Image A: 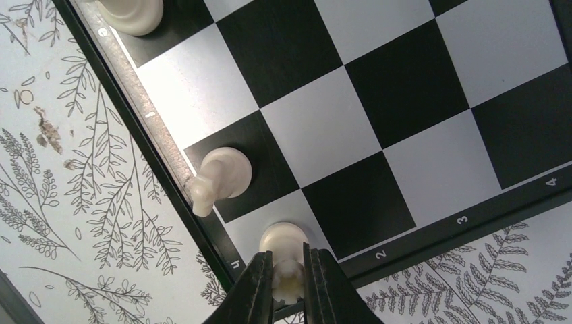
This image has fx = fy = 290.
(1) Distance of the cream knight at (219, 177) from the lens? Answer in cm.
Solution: 8 cm.
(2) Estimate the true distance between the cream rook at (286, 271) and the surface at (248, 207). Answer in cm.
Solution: 3 cm.
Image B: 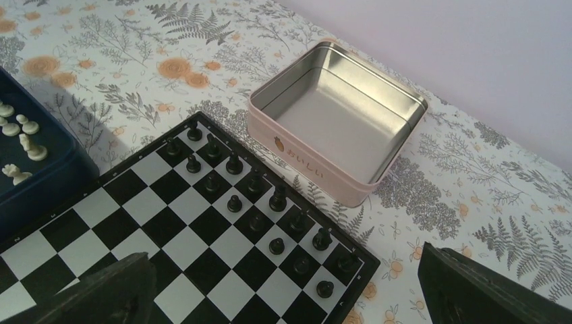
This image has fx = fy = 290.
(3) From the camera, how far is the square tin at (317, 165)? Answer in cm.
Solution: 33 cm.
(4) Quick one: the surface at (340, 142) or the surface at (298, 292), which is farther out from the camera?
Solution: The surface at (340, 142).
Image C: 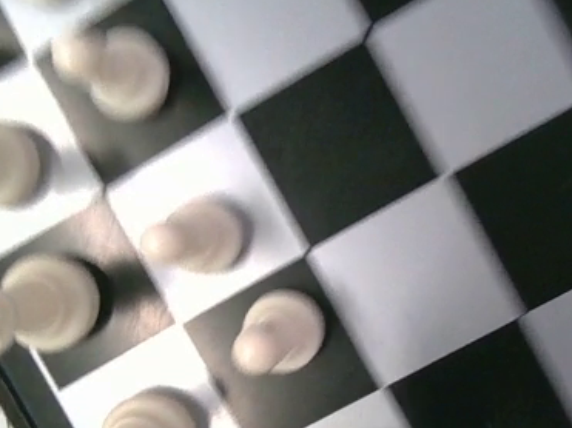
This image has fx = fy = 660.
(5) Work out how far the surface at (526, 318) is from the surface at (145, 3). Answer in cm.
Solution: 10 cm.
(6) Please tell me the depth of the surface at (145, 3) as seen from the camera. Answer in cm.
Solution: 14 cm.
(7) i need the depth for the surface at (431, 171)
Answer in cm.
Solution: 13 cm.
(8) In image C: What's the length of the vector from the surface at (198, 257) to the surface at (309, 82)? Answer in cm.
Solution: 4 cm.
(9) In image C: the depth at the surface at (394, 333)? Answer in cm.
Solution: 13 cm.
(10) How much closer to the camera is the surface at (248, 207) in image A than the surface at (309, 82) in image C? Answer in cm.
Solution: 3 cm.
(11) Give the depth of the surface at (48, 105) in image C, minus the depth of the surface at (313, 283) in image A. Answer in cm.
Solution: 8 cm.
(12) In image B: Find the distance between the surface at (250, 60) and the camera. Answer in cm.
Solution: 46 cm.
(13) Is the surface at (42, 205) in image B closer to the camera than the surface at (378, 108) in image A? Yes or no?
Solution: No.
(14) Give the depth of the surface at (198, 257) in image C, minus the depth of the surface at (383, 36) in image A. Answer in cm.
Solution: 3 cm.
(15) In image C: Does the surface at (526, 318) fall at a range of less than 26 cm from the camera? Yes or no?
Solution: Yes.
